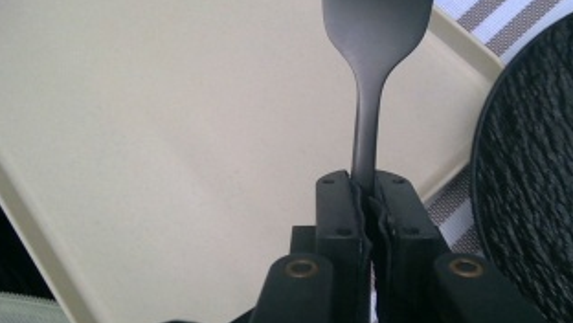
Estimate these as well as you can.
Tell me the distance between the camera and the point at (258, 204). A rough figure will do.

230 mm

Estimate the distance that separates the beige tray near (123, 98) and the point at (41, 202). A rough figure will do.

83 mm

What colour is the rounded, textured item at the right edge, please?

Black

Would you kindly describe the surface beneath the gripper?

A beige tray on striped fabric

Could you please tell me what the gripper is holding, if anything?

The gripper is holding a grey utensil by its narrow handle.

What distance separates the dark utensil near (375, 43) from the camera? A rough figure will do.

96 mm

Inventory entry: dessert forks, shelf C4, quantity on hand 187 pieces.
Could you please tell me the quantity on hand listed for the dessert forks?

The quantity on hand listed is 187 pieces.

